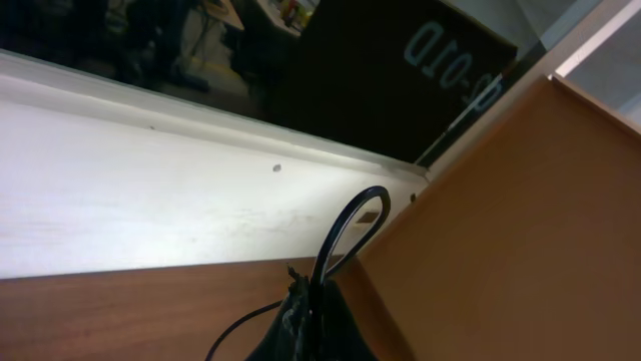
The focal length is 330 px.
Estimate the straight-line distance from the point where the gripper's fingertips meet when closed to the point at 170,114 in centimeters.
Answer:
44.9

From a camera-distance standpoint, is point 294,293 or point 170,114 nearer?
point 294,293

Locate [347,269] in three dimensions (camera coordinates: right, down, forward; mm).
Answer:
(89, 303, 1123)

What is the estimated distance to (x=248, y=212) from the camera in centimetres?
70.5

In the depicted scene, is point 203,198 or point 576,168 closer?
point 203,198

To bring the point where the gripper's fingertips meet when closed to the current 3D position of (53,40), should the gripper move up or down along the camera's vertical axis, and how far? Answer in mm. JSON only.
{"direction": "up", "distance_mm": 200}

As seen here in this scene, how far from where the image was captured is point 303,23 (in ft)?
1.63

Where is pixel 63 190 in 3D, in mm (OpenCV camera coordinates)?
(-371, 13, 464)

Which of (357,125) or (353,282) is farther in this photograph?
(353,282)

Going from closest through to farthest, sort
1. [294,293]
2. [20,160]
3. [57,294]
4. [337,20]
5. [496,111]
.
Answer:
[294,293] < [20,160] < [337,20] < [57,294] < [496,111]

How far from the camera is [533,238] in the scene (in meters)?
0.81

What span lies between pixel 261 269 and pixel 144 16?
2.165 ft

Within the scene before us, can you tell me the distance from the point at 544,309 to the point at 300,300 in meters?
0.93

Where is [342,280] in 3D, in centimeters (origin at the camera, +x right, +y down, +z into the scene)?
(6.8, 32.4, 106.4)

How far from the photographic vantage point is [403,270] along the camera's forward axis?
1.07 m

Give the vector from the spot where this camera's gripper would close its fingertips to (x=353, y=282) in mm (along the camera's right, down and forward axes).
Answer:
(108, 305, 998)

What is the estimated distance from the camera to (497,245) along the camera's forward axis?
0.87m

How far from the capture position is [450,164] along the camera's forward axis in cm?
98.8

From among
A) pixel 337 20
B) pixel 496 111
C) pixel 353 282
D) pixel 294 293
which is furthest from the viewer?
pixel 353 282

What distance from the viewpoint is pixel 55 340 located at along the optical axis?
1.706 ft

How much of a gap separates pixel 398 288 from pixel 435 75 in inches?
27.37

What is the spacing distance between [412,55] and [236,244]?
0.57m

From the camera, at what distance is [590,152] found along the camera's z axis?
0.74 m

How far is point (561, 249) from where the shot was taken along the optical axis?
2.510 ft

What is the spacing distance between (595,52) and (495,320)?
0.74 metres

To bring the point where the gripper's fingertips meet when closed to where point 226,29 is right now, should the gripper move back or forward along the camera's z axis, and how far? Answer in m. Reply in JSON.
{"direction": "forward", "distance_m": 0.359}

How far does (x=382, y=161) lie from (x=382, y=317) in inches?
20.67
